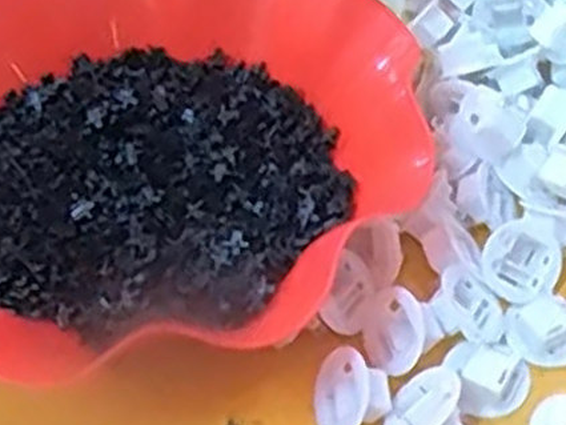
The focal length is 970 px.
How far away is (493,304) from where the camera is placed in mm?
377

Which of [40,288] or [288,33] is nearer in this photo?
[40,288]

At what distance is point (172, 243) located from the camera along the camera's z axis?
1.294 feet

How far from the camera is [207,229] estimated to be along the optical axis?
1.302 feet

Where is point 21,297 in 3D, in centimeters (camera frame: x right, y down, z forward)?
(-9.9, 3.2, 37.7)

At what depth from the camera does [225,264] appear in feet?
1.245

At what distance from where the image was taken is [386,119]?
36.9 cm

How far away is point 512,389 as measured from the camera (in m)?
0.357

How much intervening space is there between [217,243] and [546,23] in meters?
0.169

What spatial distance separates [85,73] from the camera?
42.5 centimetres

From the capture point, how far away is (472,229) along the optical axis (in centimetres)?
39.7

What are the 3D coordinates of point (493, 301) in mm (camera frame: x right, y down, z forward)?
(82, 35, 377)

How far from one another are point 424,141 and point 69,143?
0.148 meters

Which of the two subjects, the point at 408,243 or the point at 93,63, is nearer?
the point at 408,243

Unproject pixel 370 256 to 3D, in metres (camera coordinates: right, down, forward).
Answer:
(0.035, 0.017, 0.386)

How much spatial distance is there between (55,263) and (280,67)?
12.8cm

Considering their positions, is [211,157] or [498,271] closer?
[498,271]

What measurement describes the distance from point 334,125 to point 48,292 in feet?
0.441

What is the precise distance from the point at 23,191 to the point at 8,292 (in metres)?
0.040

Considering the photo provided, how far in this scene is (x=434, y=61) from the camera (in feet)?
1.372

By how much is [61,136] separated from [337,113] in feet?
0.374
